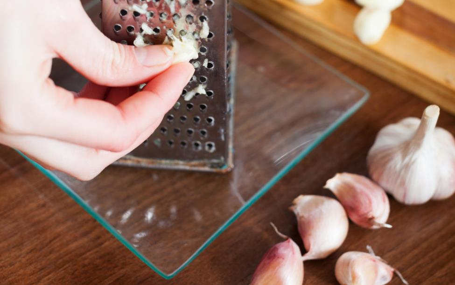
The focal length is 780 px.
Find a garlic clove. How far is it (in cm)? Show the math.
Pixel: (361, 199)
Edge pixels: (334, 176), (391, 226)
Apparent span = √((391 - 334)² + (226 - 176)²) = 76 px
Actual span ≈ 3.2 cm
Distance = focal length · actual span / apparent span = 780 · 3.2 / 76 = 32.8 cm
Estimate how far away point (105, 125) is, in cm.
27.6
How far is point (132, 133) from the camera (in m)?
0.283
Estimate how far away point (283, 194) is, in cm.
34.4
